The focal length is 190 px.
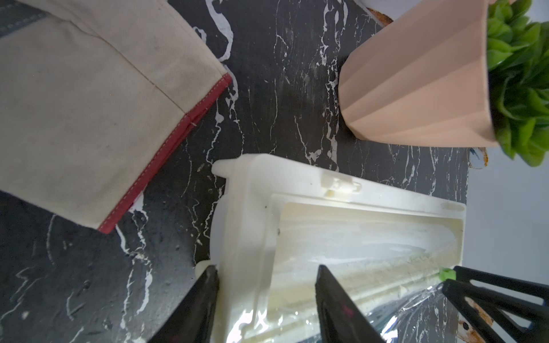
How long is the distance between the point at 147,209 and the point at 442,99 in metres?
0.22

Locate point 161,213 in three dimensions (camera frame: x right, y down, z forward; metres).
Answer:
(-0.075, 0.030, 0.135)

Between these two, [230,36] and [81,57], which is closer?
[81,57]

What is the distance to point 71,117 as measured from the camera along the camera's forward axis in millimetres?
104

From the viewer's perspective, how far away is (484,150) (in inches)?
21.11

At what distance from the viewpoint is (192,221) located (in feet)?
0.48

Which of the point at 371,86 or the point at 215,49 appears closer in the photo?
the point at 215,49

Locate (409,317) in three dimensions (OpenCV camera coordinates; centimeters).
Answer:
(26.5, 26.3, 35.8)

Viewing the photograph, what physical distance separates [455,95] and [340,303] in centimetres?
15.3

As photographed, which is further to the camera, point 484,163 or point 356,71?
point 484,163

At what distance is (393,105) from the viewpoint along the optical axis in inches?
6.71

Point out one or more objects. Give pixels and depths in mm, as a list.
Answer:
- beige glove (89, 104): 107 mm

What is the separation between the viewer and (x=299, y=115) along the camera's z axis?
0.650ft

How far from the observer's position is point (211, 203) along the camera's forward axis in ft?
0.50

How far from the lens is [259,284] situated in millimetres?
87

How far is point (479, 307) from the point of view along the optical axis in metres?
0.16

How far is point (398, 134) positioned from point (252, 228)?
0.586ft

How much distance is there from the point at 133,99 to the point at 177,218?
7.9 centimetres
